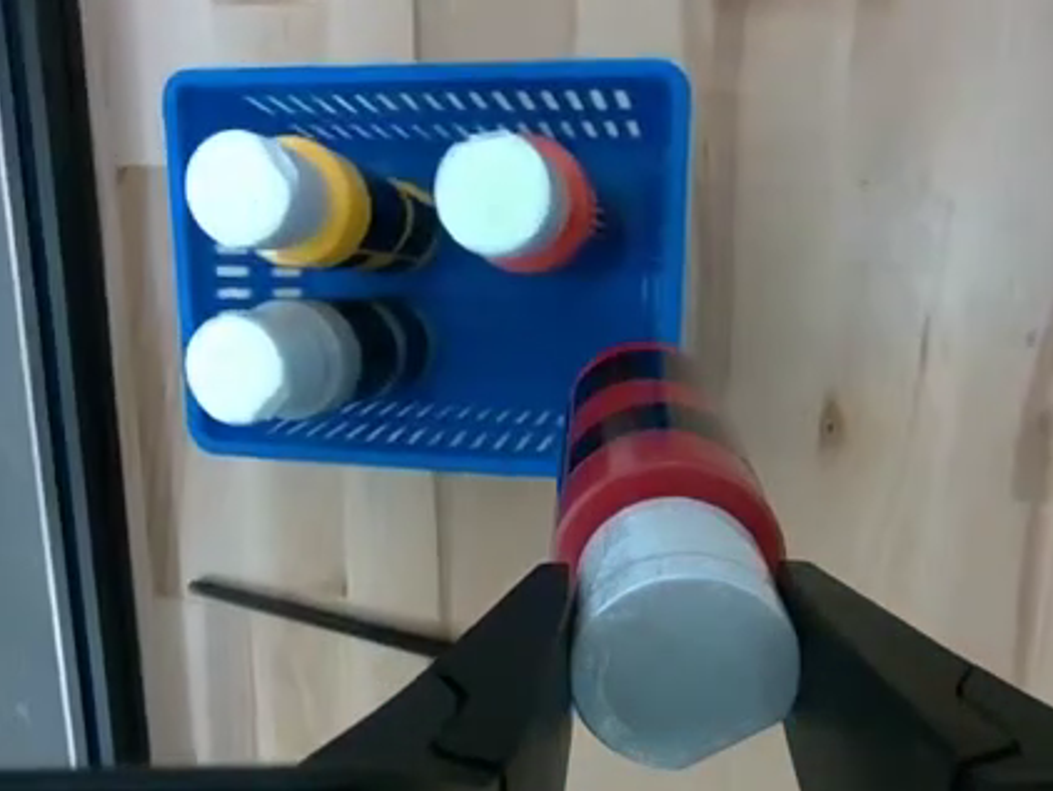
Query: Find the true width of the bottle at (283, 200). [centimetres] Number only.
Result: 3.1
